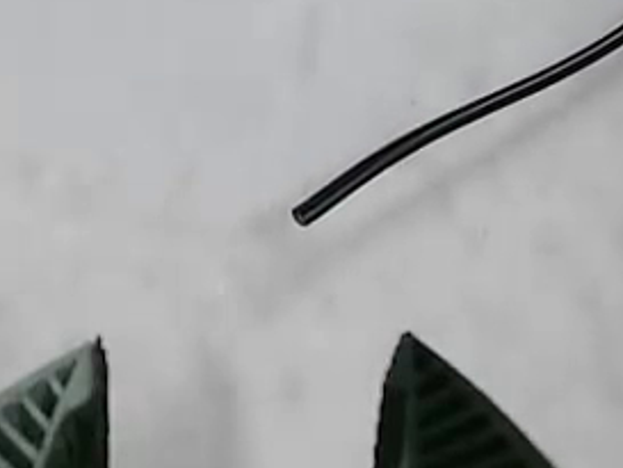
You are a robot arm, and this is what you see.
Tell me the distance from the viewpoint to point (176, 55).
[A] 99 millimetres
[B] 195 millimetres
[B] 195 millimetres
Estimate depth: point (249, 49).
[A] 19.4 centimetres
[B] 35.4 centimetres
[A] 19.4 centimetres
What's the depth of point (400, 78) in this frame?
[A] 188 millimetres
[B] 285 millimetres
[A] 188 millimetres
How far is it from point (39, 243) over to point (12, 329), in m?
0.017 metres.
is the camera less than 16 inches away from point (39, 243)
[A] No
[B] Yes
[B] Yes
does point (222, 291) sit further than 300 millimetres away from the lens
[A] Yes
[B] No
[B] No
